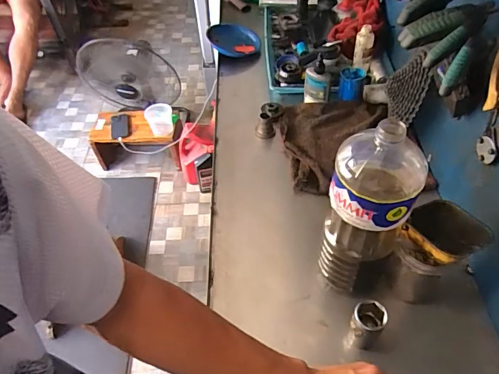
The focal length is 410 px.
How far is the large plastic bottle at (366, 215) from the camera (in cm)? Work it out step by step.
Edges: (404, 124), (326, 281)
Actual size ≈ 23.4 cm
Size in the image = √((404 − 326)² + (281 − 124)²) = 175 px
Distance from the camera = focal length × actual size / size in the image = 410 × 23.4 / 175 = 54.8 cm
